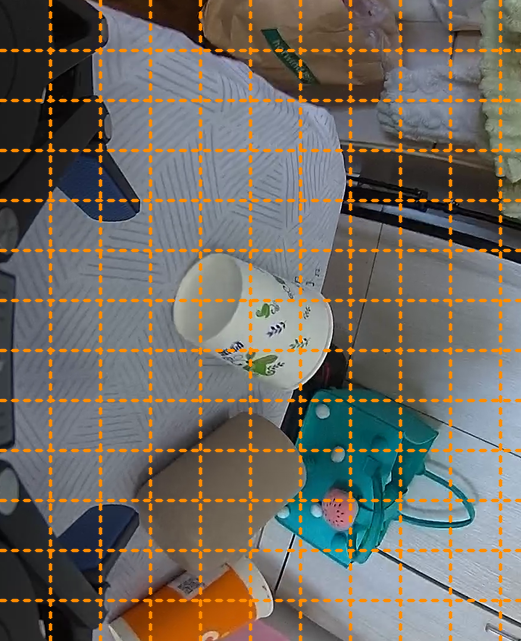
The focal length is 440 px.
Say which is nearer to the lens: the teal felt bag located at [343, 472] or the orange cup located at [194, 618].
the orange cup

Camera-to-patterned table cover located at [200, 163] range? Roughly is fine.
approx. 24cm

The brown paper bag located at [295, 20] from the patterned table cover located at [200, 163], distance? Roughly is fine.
approx. 66cm

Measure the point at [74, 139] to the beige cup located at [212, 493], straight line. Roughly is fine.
approx. 23cm

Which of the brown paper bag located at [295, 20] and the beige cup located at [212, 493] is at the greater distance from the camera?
the brown paper bag

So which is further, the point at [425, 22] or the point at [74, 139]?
the point at [425, 22]

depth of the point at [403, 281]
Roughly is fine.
approx. 84cm

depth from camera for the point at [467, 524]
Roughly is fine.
approx. 71cm

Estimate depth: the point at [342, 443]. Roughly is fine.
approx. 73cm

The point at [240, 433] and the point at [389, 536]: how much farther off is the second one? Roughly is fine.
approx. 58cm

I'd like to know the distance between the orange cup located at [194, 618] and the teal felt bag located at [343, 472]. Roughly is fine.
approx. 46cm

